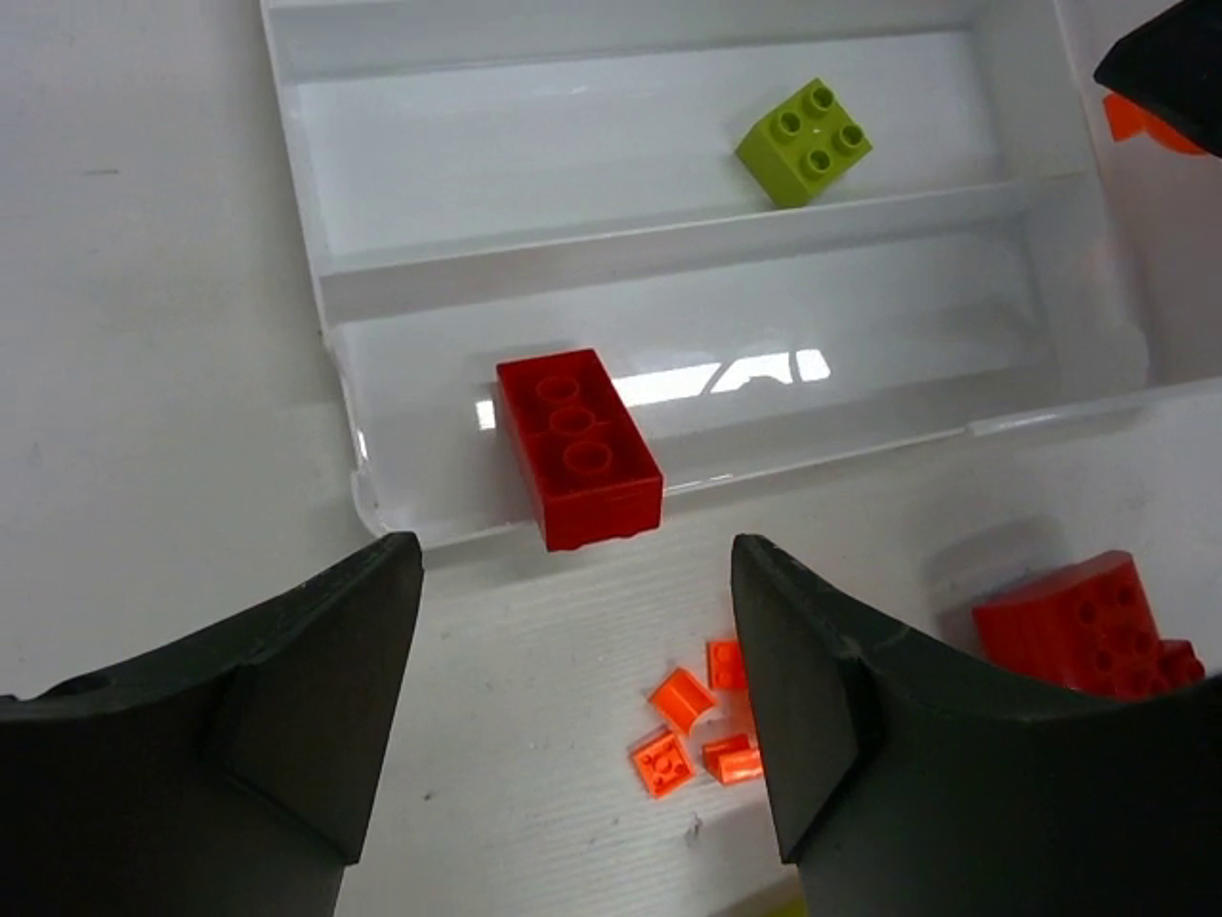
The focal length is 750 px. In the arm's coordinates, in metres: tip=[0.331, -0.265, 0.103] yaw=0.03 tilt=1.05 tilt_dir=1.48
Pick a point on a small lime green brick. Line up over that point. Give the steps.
Small lime green brick: pixel (804, 144)
Spot straight below the gripper: (556, 558)
Gap right in the picture ≈ 0.085 m
Gap up in the picture ≈ 0.140 m
Picture right, in the arm's axes = (cos(yaw), sin(yaw)) = (cos(0.03), sin(0.03)) = (1.000, 0.030)
Picture up, in the arm's axes = (-sin(yaw), cos(yaw)) = (-0.030, 1.000)
Move = gap right * picture right + gap up * picture up = 0.085 * (1.000, 0.030) + 0.140 * (-0.030, 1.000) = (0.081, 0.143) m
New position = tip + move = (0.331, -0.265) + (0.081, 0.143) = (0.412, -0.122) m
Length of the move = sqrt(0.081^2 + 0.143^2) = 0.164 m
Lined up before moving (within 0.02 m)? 0.164 >= 0.02, so no
